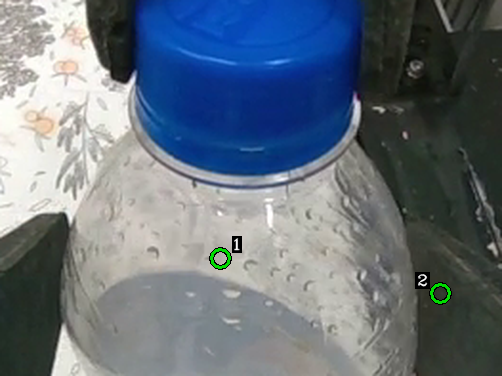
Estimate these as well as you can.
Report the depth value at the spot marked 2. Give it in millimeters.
113 millimetres
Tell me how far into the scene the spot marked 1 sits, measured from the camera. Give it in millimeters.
108 millimetres
